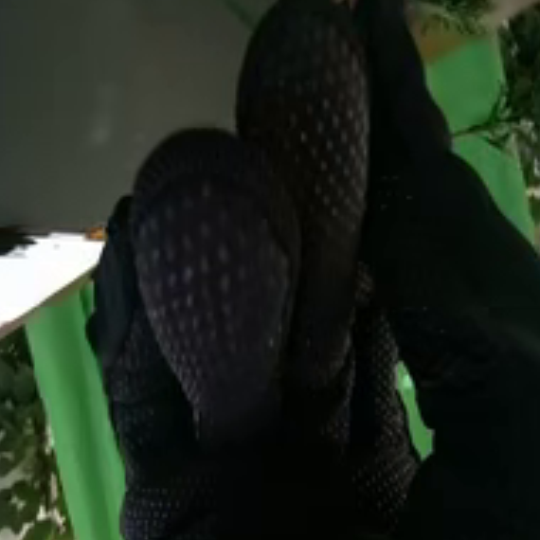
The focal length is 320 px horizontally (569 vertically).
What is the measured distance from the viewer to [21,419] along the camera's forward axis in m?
2.67

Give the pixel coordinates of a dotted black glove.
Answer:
(214, 285)

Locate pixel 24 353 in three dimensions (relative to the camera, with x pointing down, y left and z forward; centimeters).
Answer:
(40.1, 209.2, 268.2)

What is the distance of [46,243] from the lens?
0.852 ft

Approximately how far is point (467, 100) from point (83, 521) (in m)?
1.73

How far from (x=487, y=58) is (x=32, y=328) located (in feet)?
6.00

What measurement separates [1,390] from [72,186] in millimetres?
3287

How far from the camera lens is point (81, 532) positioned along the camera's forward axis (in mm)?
1302

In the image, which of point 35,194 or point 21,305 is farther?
point 21,305

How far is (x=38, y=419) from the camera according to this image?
8.840 ft

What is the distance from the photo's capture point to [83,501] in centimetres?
130.5

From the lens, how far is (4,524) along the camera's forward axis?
2.67 meters

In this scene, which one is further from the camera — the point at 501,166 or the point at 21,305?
the point at 501,166

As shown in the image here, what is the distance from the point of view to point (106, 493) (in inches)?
51.65

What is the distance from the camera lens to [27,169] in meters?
0.18

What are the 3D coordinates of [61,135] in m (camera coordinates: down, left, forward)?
(-0.041, 0.112, 0.168)

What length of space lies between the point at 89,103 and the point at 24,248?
0.14 metres
